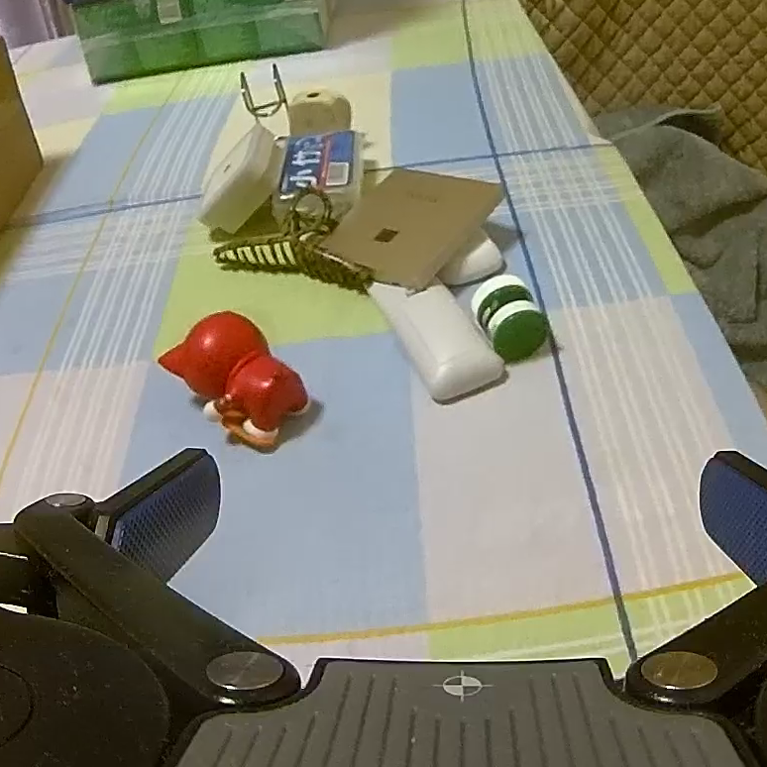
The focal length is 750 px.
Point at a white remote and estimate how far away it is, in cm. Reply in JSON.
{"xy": [449, 352], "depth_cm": 36.4}
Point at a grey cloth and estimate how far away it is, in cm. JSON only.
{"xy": [723, 217], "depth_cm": 84.0}
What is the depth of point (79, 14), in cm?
66.2
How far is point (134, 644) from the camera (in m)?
0.06
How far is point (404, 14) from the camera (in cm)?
78.5
